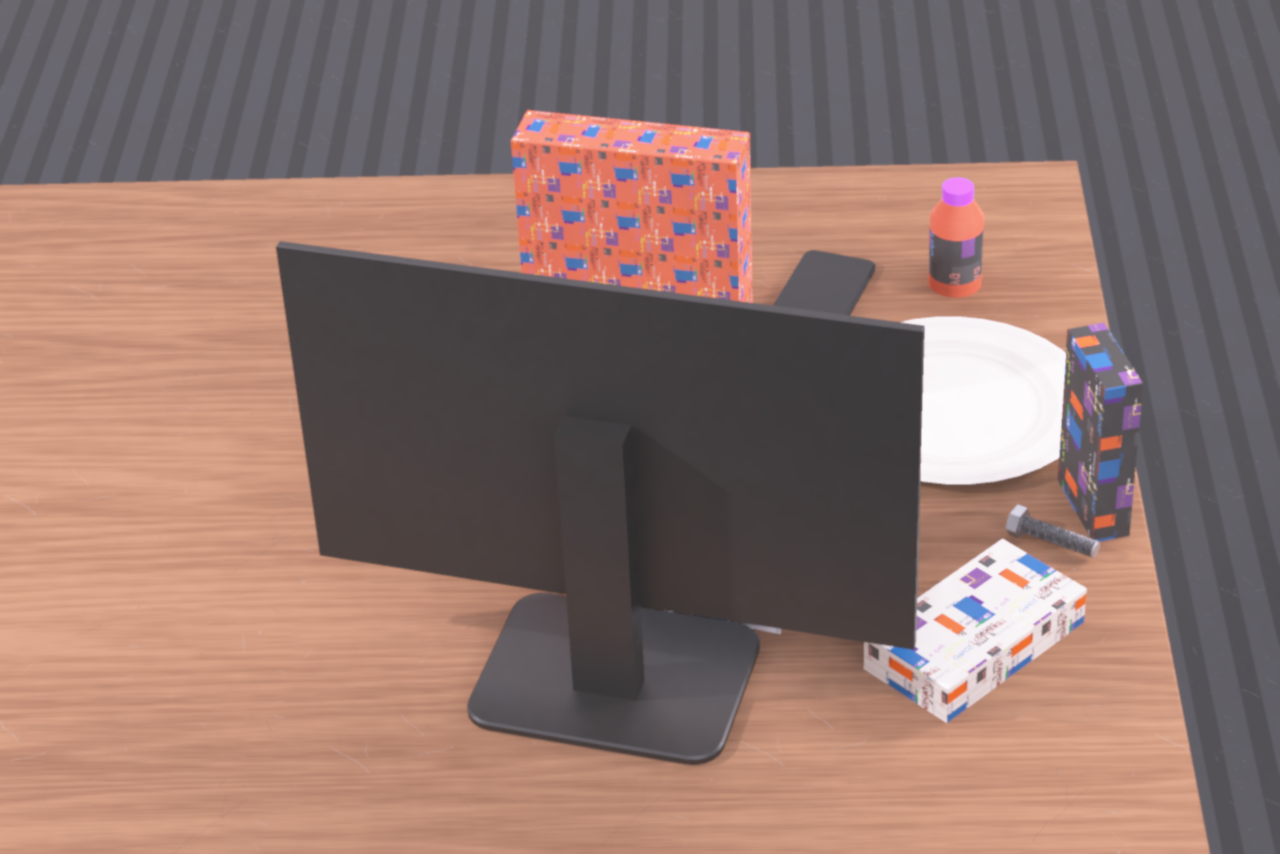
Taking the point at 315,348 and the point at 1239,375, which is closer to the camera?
the point at 315,348

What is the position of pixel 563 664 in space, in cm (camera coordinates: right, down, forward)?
(-6.4, 20.0, 236.8)

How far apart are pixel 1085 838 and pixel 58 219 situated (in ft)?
4.40

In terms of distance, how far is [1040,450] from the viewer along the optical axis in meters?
2.57

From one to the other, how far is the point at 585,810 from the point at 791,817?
0.17 m

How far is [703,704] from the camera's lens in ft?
7.62

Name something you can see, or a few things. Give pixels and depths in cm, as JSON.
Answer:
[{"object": "monitor", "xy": [612, 478], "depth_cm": 218.7}]

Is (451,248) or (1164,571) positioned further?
(1164,571)

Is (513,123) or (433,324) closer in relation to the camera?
(433,324)

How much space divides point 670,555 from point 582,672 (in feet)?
0.47

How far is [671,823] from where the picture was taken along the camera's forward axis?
2.23 metres

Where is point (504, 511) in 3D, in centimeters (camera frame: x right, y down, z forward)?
(-11.0, 6.8, 227.7)

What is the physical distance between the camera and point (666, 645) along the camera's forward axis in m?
2.38

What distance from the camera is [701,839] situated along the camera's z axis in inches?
87.20

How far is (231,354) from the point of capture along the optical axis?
9.043 ft

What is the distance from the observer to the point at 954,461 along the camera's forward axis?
2.57 meters

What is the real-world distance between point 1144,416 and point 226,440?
152.9 cm

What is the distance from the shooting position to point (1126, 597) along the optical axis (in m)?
2.42
